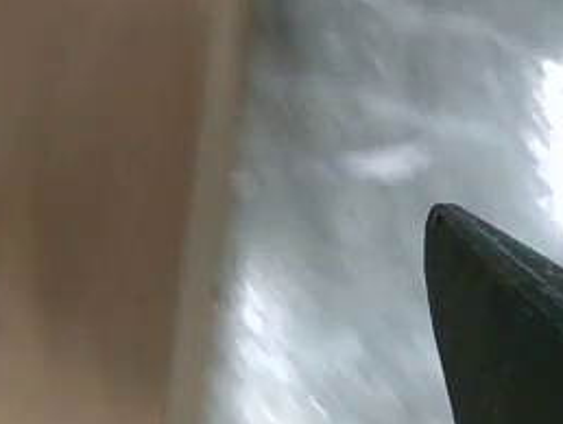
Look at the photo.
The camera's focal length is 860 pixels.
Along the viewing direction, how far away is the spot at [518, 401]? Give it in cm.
The depth is 10.9 cm.
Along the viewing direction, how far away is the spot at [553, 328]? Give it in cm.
The depth is 9.7 cm.
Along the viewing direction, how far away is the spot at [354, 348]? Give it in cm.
The depth is 26.1 cm.
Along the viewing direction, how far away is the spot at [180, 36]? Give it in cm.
The depth is 14.3 cm.
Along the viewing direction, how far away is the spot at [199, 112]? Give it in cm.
The depth is 14.7 cm.
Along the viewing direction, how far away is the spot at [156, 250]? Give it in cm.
The depth is 15.2 cm.
